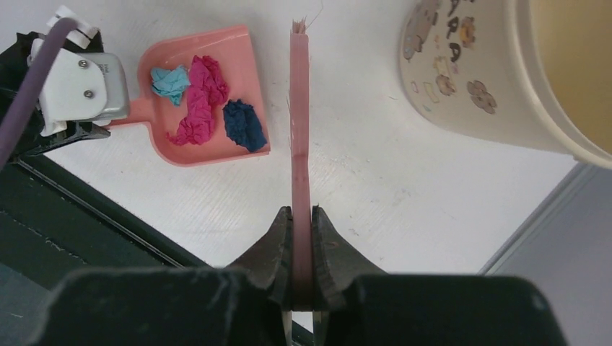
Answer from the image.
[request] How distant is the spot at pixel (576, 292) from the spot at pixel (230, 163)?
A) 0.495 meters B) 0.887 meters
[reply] A) 0.495 meters
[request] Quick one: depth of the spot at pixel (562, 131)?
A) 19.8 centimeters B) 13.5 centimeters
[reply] A) 19.8 centimeters
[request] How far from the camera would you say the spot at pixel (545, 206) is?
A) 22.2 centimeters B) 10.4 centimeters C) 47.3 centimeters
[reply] C) 47.3 centimeters
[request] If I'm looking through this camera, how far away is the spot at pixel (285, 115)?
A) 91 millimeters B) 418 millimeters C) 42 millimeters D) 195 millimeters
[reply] B) 418 millimeters
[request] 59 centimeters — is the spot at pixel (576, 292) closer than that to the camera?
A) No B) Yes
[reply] B) Yes
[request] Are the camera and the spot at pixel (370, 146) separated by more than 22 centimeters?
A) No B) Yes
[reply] B) Yes
